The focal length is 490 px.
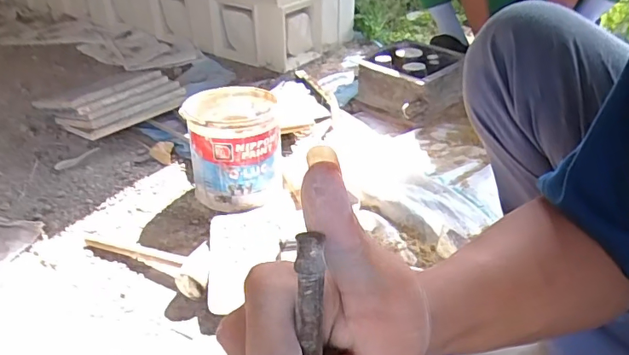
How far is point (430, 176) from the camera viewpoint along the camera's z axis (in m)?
1.039

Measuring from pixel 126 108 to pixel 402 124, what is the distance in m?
0.664

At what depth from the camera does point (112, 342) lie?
0.692 metres

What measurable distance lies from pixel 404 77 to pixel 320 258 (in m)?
1.137

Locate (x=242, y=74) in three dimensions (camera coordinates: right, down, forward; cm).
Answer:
(-21.6, -30.7, 145.6)

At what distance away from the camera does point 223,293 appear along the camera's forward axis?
0.704 meters

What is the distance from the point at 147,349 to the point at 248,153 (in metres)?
0.360

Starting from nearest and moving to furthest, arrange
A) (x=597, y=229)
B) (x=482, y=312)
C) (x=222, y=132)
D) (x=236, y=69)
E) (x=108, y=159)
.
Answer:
(x=482, y=312)
(x=597, y=229)
(x=222, y=132)
(x=108, y=159)
(x=236, y=69)

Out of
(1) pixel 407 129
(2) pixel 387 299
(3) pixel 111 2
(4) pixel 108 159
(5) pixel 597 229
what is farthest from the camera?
(3) pixel 111 2

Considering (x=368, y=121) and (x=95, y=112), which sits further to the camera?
(x=368, y=121)

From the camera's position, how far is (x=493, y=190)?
3.149 feet

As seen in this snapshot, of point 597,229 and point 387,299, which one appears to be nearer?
point 387,299

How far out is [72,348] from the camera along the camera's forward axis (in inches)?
26.82

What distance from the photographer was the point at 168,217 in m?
0.921

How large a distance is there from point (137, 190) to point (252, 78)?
581mm

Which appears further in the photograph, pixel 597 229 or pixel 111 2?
pixel 111 2

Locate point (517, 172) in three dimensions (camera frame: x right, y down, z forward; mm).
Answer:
(205, -5, 490)

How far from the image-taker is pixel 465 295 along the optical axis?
0.275 m

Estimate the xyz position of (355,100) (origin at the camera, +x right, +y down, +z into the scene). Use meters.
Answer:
(0.111, -0.207, 1.307)

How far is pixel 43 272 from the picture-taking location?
81.9 cm

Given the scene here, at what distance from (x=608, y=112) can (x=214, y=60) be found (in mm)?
1316

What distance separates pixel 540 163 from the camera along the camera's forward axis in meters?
0.470

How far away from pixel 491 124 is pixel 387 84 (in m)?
0.779
